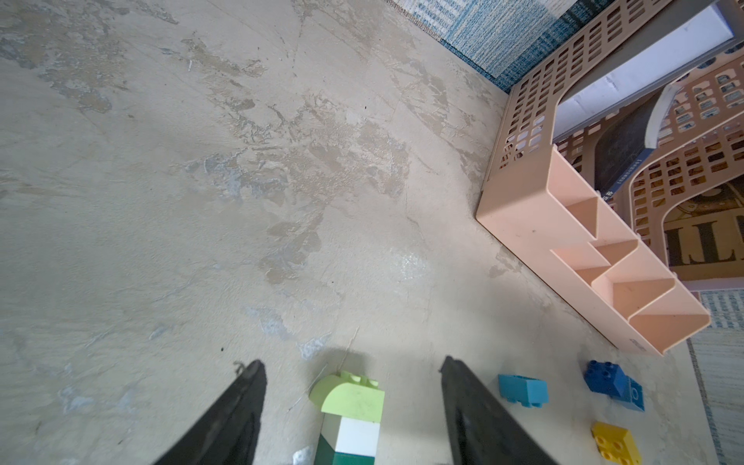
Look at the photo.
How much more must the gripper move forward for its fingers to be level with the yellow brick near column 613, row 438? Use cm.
10.2 centimetres.
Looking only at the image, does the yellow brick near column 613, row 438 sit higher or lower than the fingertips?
Lower.
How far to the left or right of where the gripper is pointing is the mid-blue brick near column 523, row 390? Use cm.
Right 16.1 centimetres.
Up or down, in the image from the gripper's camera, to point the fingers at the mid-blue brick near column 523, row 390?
Down.
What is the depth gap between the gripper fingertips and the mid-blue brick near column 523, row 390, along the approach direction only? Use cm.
9.7 centimetres.
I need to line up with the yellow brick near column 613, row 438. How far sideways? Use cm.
Right 29.4 centimetres.
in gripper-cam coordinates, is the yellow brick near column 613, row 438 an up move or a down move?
Down.
